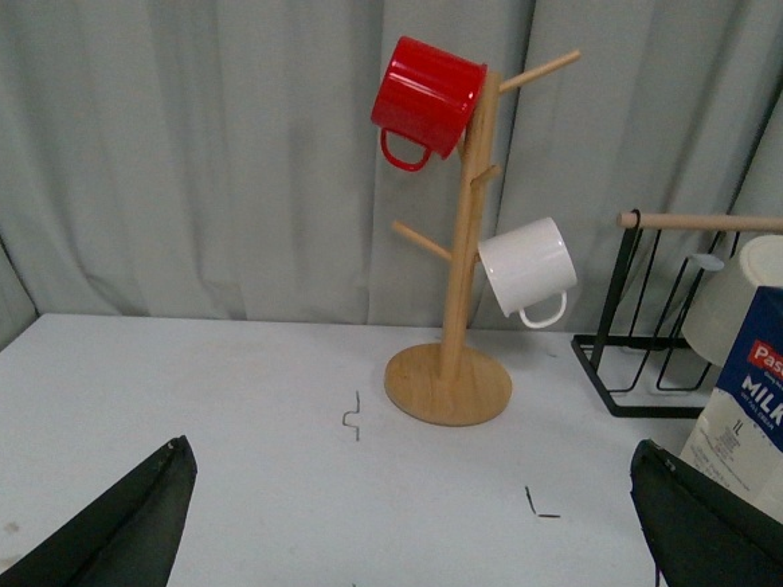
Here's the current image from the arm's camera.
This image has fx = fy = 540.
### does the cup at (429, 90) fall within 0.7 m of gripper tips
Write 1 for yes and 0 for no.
1

